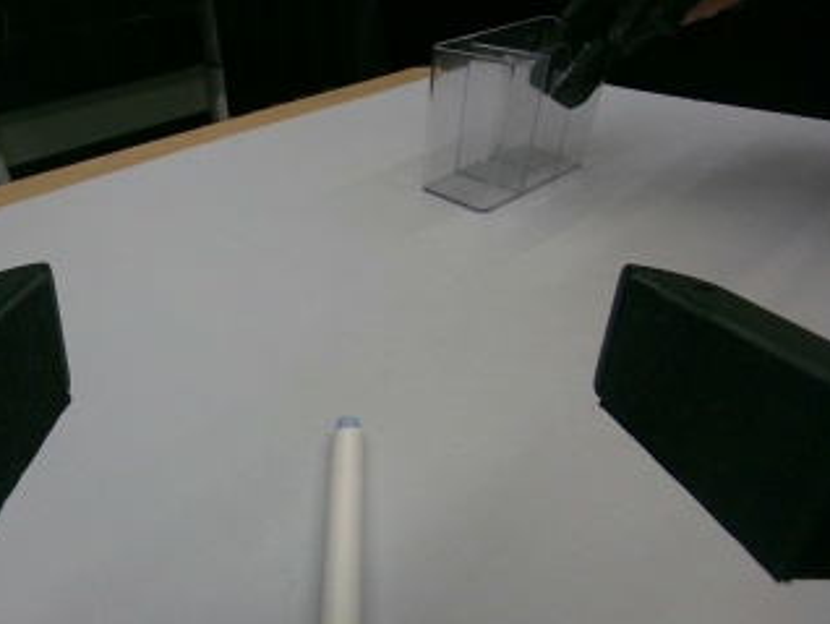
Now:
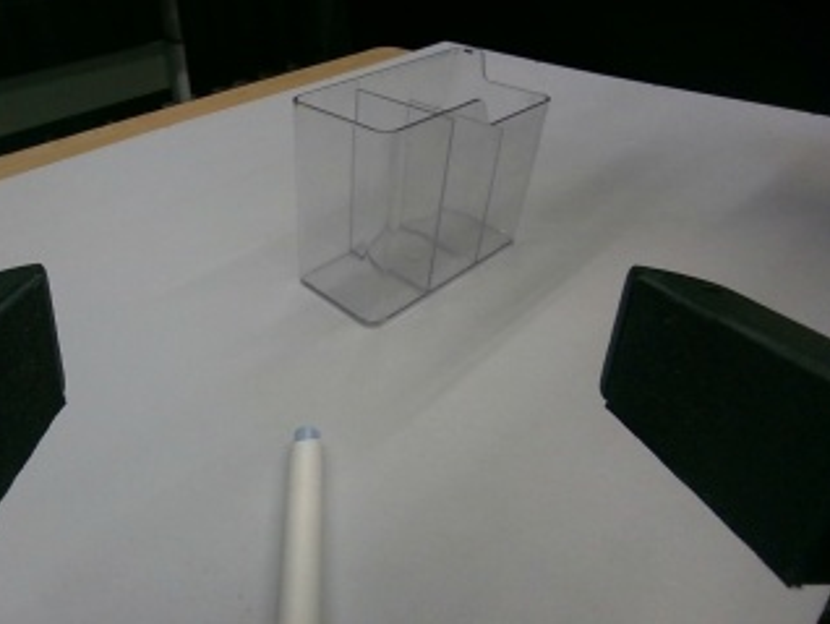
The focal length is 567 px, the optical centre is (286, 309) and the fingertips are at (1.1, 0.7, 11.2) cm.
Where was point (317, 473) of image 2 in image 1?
[357, 464]
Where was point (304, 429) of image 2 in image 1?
[345, 418]
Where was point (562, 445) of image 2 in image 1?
[601, 438]
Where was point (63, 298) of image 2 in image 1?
[110, 299]
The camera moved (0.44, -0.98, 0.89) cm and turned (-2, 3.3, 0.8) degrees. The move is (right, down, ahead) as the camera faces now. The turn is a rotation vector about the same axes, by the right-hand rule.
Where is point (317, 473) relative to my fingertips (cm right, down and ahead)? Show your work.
Match in image 1: (357, 464)
Lens distortion: small
Corrected for the turn = (357, 464) rotated by (2, -3.3, -0.8) degrees = (326, 441)
Shift in y = 441 − 473 = -32 px
Pixels from centre = 441 − 309 = 132 px
Depth = (focal length × move down − pixels from centre × move ahead) / shift = (567 × (-0.98) − 132 × 0.89) / (-32) = (-555.66 − 117.48) / (-32) = -673.14 / (-32) = 21.0 cm
Right of the camera = (x − centre x) × depth / focal length = (317 − 286) × 21.0 / 567 = 1.1 cm
Down from the camera = (y − centre y) × depth / focal length = (473 − 309) × 21.0 / 567 = 6.1 cm
Offset = (right, down, depth) − fingertips = (1.1, 6.1, 21.0) − (1.1, 0.7, 11.2) = (0.0, 5.4, 9.8) cm
If I closed now, would that point be between the fingertips? no
